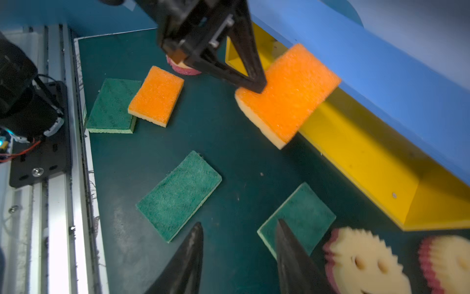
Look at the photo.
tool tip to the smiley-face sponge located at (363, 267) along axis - 2.5 inches
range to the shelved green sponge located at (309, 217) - 10.5 inches
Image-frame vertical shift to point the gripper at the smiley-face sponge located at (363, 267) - down
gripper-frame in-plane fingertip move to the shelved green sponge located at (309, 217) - 4.7 inches right, 5.7 inches down
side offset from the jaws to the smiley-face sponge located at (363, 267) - 7.0 inches right
